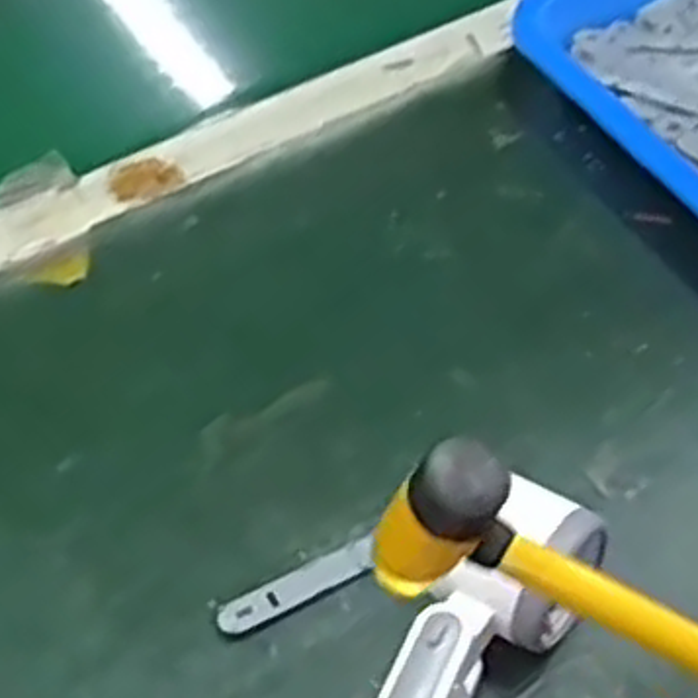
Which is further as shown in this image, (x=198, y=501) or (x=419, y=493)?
(x=198, y=501)

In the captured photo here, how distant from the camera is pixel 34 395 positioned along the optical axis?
611 millimetres

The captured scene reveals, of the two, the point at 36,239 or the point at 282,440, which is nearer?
the point at 282,440

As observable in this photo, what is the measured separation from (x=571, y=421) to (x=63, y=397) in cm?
24.3

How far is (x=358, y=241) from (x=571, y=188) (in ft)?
0.39

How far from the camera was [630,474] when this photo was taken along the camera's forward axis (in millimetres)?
527

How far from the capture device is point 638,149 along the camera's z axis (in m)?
0.62

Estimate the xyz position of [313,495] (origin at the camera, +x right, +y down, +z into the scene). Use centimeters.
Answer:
(-1.5, 6.5, 54.6)

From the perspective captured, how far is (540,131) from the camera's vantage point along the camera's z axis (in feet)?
2.24

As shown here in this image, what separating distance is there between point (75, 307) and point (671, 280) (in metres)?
0.30

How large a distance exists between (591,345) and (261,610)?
0.20 metres

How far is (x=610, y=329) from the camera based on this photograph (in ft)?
1.91

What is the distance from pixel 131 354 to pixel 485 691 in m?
0.25

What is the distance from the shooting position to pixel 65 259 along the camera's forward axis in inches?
25.96

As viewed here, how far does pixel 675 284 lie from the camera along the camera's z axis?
59.9 centimetres

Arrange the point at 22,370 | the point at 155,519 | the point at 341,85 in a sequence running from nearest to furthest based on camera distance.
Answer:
the point at 155,519 → the point at 22,370 → the point at 341,85

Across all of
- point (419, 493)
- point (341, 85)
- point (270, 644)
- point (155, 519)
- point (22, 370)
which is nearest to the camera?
point (419, 493)

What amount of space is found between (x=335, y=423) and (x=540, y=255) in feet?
0.46

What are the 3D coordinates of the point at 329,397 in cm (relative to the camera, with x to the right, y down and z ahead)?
(-0.8, 2.3, 57.6)

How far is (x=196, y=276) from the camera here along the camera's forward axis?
0.64 m

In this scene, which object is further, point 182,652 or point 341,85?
point 341,85

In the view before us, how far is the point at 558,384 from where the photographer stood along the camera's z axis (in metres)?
0.56

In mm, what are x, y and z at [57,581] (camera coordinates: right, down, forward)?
(-123, 101, 540)
